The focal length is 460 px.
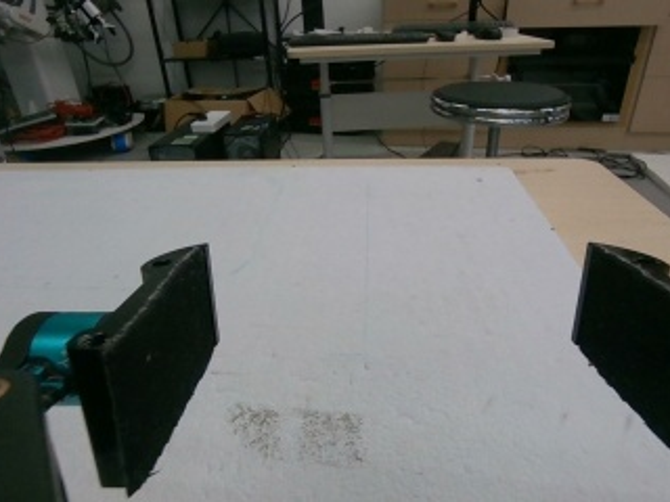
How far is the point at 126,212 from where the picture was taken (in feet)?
1.15

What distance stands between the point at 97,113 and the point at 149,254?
2843 millimetres

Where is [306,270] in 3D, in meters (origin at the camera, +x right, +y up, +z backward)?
(-0.016, -0.011, -0.265)

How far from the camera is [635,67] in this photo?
7.104 feet

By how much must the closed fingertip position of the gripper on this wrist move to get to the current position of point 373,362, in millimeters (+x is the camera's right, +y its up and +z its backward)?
(5, -42, -85)

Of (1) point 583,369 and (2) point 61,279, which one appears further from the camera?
(2) point 61,279

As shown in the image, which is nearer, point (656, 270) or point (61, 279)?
point (656, 270)

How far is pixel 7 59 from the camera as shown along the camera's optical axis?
2.52 m

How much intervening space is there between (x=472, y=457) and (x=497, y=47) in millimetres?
1424

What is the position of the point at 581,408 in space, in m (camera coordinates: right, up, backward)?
(0.094, -0.060, -0.170)

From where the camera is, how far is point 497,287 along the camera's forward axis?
241 mm

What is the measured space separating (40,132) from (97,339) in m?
3.02

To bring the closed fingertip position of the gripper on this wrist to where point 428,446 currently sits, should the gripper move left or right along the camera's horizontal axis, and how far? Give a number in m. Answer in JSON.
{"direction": "right", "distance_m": 0.021}

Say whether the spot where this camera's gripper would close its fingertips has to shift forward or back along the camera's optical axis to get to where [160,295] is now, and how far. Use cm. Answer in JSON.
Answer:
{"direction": "back", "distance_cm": 3.4}

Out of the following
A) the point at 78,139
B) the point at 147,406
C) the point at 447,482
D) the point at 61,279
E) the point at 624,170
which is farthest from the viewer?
the point at 78,139

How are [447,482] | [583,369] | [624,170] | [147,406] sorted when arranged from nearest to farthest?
[147,406]
[447,482]
[583,369]
[624,170]

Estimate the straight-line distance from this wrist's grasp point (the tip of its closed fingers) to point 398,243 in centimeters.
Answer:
17.8

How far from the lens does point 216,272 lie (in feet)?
0.88

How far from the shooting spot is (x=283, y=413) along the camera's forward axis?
0.578ft

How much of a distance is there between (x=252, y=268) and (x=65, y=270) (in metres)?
0.11

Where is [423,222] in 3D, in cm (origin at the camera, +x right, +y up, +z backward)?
(6.1, 1.9, -31.1)

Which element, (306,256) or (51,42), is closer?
(306,256)

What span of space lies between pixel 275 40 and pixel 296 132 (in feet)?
1.97

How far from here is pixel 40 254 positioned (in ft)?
0.98

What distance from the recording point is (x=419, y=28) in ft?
5.29

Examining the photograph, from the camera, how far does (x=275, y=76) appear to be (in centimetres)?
289.4

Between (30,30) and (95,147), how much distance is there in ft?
2.19
